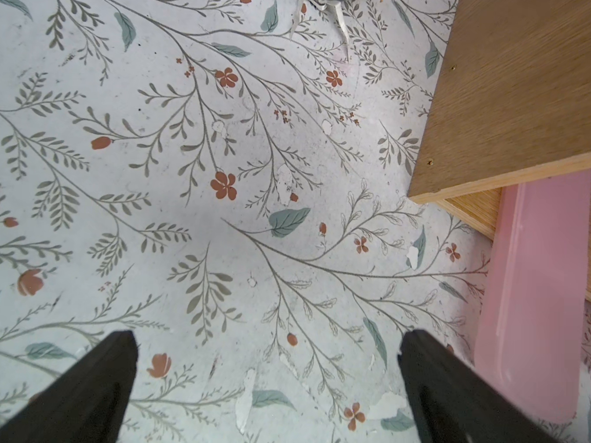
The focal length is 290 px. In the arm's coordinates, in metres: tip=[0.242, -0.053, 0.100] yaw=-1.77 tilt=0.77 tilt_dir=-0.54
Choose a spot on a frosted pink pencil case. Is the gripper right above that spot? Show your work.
Frosted pink pencil case: at (527, 352)
Spot straight below the gripper: (231, 304)
Offset right in the image ~ 0.203 m
Offset up in the image ~ -0.036 m
Image right, in the arm's axes = (cos(yaw), sin(yaw)) = (cos(-1.77), sin(-1.77)) = (-0.198, -0.980)
Image up, in the arm's axes = (-sin(yaw), cos(yaw)) = (0.980, -0.198)
Move = offset right * image right + offset up * image up = 0.203 * (-0.198, -0.980) + (-0.036) * (0.980, -0.198) = (-0.075, -0.192) m
Target = tip + move = (0.242, -0.053) + (-0.075, -0.192) = (0.167, -0.245) m
Length of the move = sqrt((-0.075)**2 + (-0.192)**2) = 0.206 m
Lined up (within 0.02 m)? 0.206 >= 0.02, so no
